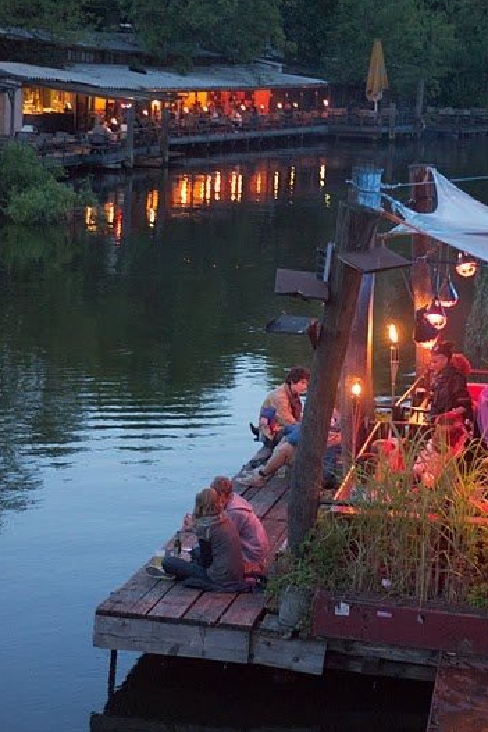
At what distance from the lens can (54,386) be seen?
69.2 ft

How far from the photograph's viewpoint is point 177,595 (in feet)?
36.6

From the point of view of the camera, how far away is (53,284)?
2931cm

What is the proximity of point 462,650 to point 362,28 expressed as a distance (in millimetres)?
67066

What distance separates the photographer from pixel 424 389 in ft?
52.5

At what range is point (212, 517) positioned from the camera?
1136 cm

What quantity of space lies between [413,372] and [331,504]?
12115 millimetres

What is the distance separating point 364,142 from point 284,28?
990 centimetres

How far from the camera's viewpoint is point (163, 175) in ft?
166

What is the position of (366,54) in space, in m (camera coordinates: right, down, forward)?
(5.96, -15.16, 75.21)

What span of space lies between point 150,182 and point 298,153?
56.6 feet

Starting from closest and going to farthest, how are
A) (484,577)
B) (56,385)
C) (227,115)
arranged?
1. (484,577)
2. (56,385)
3. (227,115)

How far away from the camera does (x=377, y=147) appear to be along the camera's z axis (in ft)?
226

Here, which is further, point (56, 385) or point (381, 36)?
point (381, 36)

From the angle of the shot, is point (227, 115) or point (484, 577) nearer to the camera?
point (484, 577)

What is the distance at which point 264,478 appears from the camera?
14.4 metres

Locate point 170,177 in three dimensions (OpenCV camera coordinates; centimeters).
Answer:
(-241, -618, 5055)

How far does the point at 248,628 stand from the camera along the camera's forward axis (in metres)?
10.6

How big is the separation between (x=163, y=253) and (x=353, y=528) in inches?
941

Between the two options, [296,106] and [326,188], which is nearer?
[326,188]

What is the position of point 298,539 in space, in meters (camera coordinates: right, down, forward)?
(0.39, 1.23, 11.04)

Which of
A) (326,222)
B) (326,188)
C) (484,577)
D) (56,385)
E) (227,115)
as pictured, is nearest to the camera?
(484,577)

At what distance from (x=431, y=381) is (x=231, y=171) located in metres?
39.5
